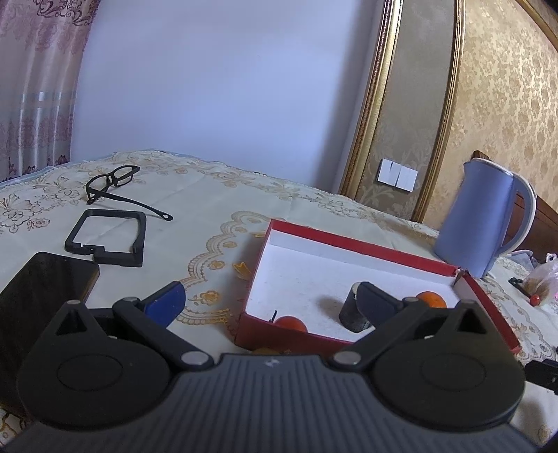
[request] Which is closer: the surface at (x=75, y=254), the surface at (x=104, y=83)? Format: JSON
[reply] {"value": "surface at (x=75, y=254)"}
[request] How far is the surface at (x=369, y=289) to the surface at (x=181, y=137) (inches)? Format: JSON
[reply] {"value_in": 38.7}
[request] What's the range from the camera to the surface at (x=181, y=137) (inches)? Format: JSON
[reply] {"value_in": 37.0}
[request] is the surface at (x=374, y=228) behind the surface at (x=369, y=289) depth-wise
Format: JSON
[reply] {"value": true}
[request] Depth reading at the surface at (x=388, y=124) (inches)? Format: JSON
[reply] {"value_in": 33.7}
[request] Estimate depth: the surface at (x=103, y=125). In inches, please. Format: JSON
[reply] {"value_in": 35.4}
